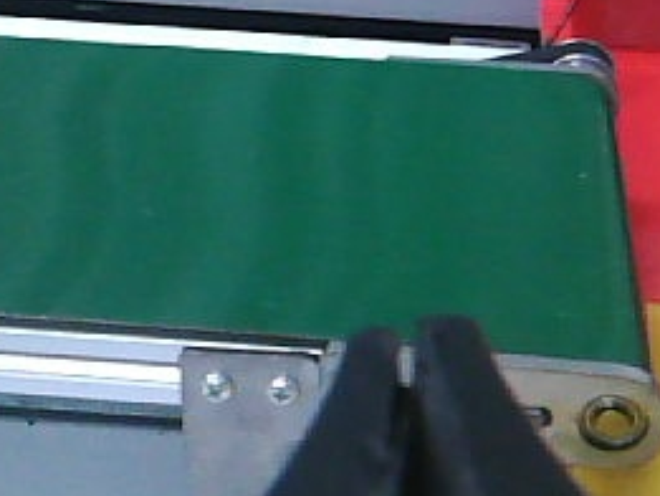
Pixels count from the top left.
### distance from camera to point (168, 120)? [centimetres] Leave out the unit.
38.5

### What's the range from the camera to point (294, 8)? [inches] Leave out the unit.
23.8

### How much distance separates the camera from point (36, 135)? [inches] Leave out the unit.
14.9

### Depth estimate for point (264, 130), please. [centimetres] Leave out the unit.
38.1

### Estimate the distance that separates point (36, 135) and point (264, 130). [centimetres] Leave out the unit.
6.7

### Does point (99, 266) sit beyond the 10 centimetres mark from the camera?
yes

